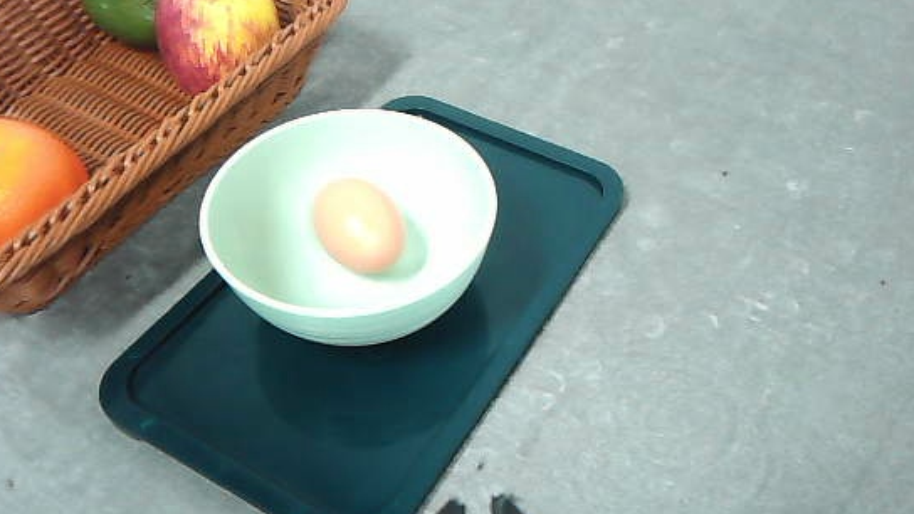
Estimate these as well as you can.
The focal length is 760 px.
In physical terms, which is narrower: the egg at pixel (x=358, y=225) or the bowl at pixel (x=257, y=236)?
the egg
In this image, would the red-yellow apple at pixel (x=217, y=15) be right or left of the orange at pixel (x=0, y=172)?
right
To reach the red-yellow apple at pixel (x=217, y=15) in this image, which way should the orange at pixel (x=0, y=172) go vertically?
up
Would a person carrying the orange at pixel (x=0, y=172) over to the egg at pixel (x=358, y=225) have to move it toward the right or the left side of the photo?
right
The orange at pixel (x=0, y=172) is the target. Which way does the bowl at pixel (x=257, y=236) have to move in the image to reach it, right or left?
left
What 3D move in camera directions (left/right, up/down, forward/back) takes the egg at pixel (x=358, y=225) to the position of the tray at pixel (x=333, y=437)? No need to be exact.
left: 5 mm / down: 102 mm / back: 40 mm
To drag the red-yellow apple at pixel (x=217, y=15) across to the bowl at pixel (x=257, y=236), does it go up or down in the image?
down
